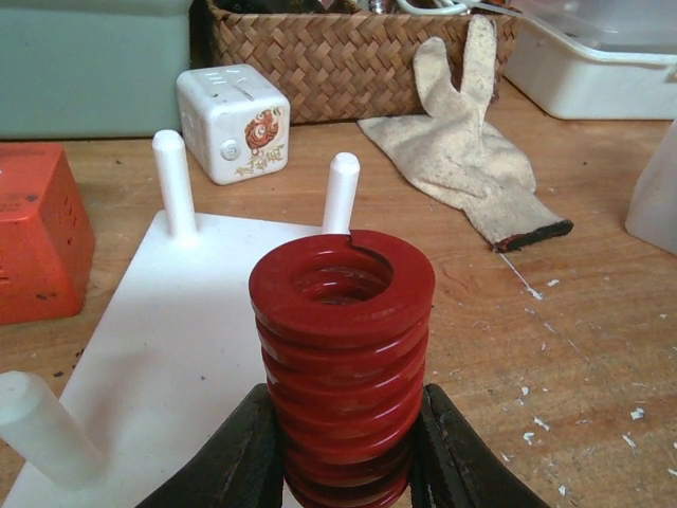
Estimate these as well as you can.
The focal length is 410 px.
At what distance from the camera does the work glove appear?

roughly 32.1 cm

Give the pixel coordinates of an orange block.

(37, 227)

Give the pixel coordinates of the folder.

folder not found

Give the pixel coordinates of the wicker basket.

(349, 58)

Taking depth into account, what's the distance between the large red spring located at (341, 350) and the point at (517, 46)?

roughly 51.0 cm

